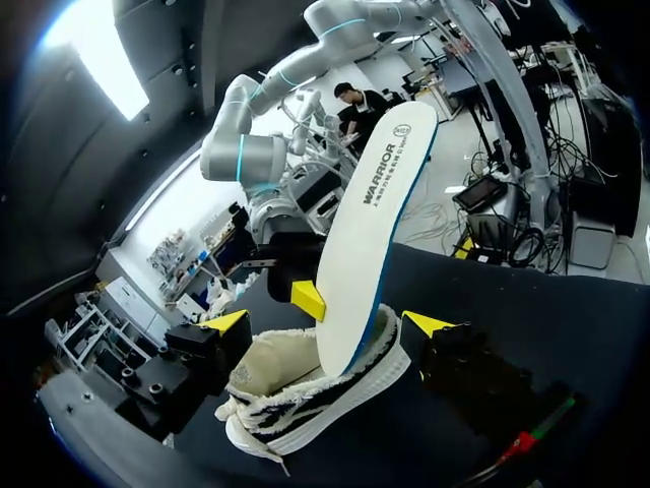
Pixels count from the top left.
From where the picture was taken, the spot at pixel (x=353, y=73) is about 455.8 centimetres away.
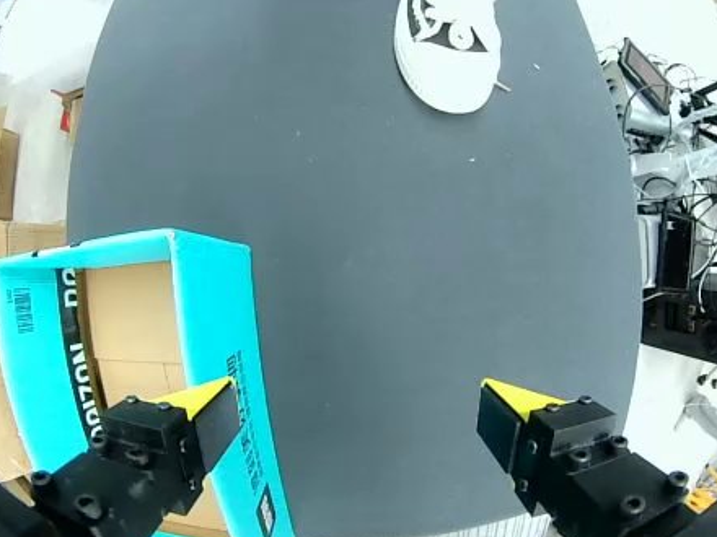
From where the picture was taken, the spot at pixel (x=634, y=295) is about 32.2 centimetres away.
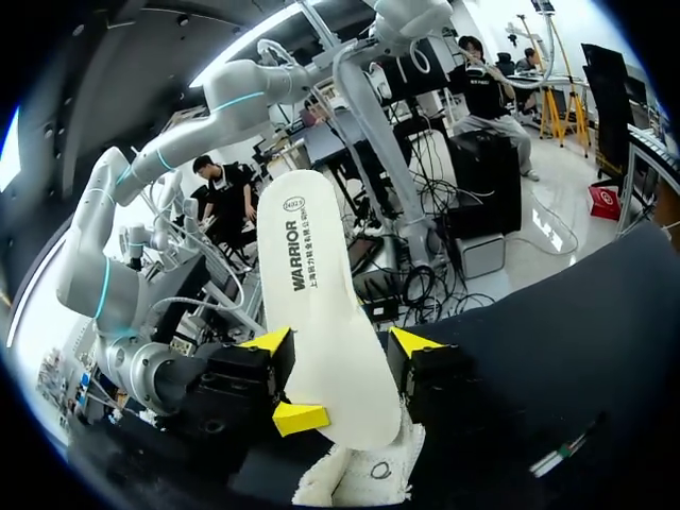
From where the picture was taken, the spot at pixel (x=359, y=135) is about 114.4 centimetres away.
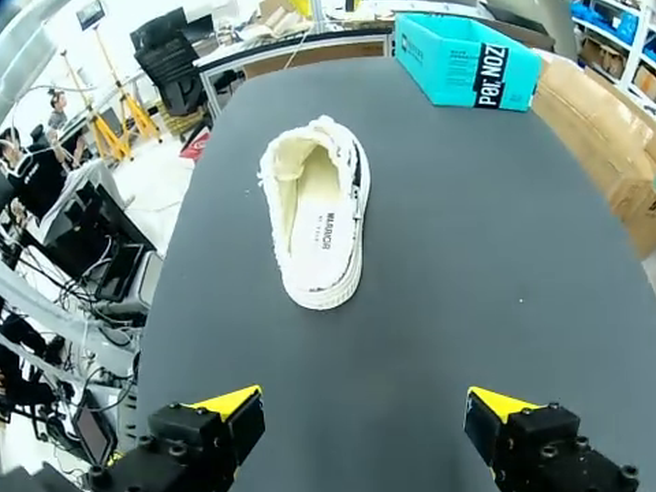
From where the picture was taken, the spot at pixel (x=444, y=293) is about 26.5 centimetres away.
